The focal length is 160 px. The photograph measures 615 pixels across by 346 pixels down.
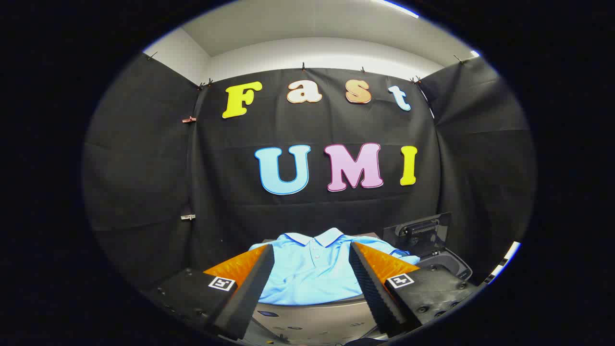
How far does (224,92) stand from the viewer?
0.84 metres

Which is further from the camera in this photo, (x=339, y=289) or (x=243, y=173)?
(x=243, y=173)

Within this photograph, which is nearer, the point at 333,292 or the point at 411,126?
the point at 333,292

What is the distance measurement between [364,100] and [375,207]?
0.83 metres

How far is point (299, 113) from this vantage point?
2.926 ft

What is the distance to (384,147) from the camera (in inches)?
36.44

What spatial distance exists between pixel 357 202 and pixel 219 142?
96.5 centimetres

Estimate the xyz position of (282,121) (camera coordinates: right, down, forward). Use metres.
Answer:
(-0.173, -0.400, 0.884)

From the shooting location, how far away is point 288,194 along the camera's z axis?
0.90 meters

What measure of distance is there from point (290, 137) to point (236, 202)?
1.824ft

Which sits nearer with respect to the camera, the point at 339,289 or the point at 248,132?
the point at 339,289

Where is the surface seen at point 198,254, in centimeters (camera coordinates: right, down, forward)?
(-78.1, 59.6, 75.6)

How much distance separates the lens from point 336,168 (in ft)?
3.00

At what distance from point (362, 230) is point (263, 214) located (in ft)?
2.06

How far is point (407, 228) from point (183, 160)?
1.29 metres

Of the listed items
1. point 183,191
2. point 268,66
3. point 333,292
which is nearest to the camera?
point 333,292

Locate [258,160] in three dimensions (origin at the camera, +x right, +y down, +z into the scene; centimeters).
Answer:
(-30.4, -12.8, 87.6)

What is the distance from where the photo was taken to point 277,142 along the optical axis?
0.88 meters

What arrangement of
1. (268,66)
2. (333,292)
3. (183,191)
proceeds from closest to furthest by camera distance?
(333,292)
(183,191)
(268,66)

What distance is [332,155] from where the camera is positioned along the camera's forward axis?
91.2 centimetres

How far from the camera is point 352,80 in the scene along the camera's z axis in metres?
0.91

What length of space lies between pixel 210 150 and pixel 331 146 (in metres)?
0.77

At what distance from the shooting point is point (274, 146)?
34.73 inches
